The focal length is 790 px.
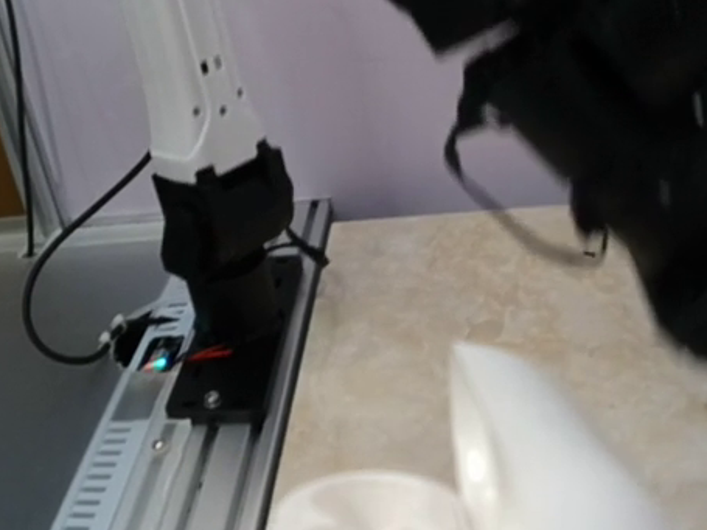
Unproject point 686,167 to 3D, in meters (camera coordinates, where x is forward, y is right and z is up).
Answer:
(0.283, 0.125, 0.037)

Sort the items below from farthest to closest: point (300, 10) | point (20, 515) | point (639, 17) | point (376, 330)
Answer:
1. point (300, 10)
2. point (376, 330)
3. point (20, 515)
4. point (639, 17)

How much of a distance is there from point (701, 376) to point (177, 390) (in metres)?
0.35

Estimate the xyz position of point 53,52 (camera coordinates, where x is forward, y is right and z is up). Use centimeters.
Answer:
(72.0, -28.7, 20.4)

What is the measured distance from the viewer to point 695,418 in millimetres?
460

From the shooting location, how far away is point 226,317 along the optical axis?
56.3 centimetres

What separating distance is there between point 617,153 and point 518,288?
1.090 feet

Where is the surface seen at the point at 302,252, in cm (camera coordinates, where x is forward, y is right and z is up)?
(68.6, -4.4, 1.1)

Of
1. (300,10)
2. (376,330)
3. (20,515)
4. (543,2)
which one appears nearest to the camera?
(543,2)

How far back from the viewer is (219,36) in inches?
18.66

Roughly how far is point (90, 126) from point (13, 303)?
19.3cm

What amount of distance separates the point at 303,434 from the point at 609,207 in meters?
0.27

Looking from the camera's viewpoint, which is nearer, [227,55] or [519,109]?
[519,109]

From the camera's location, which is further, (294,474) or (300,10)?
(300,10)

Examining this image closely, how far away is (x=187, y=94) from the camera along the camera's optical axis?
466mm

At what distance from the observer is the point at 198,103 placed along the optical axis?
47.2cm

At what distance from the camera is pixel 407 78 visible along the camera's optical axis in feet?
2.34

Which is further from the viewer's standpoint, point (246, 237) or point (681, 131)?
point (246, 237)

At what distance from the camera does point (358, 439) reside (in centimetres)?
49.0

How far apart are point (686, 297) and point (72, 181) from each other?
2.164 feet

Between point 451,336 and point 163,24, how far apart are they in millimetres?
291

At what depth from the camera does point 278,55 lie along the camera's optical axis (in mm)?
715

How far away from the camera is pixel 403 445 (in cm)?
47.9
